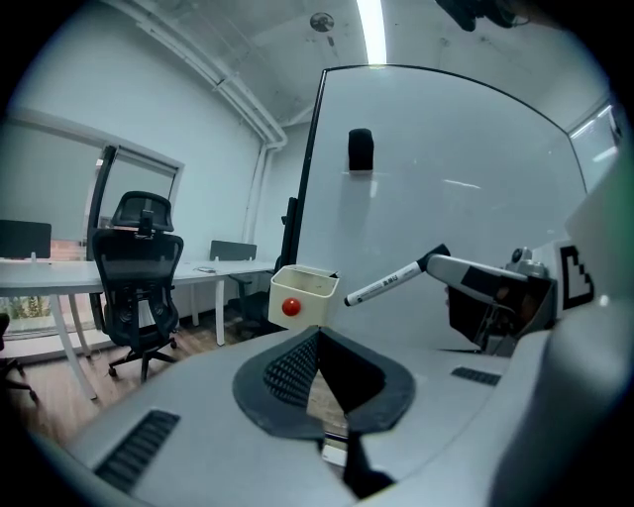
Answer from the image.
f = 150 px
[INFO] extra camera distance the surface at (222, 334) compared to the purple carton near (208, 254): No purple carton in view.
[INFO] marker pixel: (383, 285)
